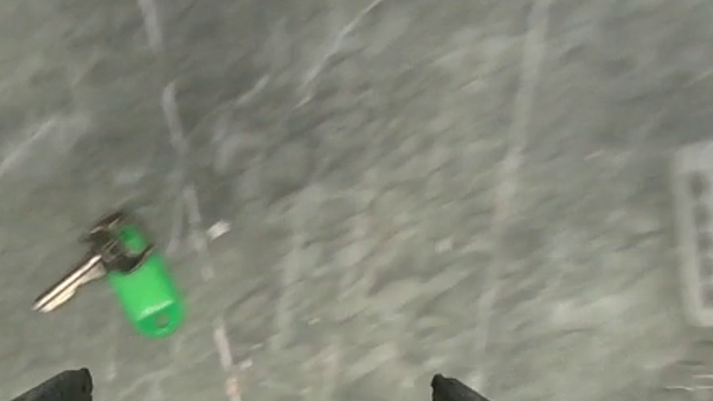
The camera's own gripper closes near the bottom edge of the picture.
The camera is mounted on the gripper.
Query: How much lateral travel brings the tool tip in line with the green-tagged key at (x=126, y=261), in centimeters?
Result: 6.2 cm left
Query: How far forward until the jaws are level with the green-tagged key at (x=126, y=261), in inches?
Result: roughly 4.5 in
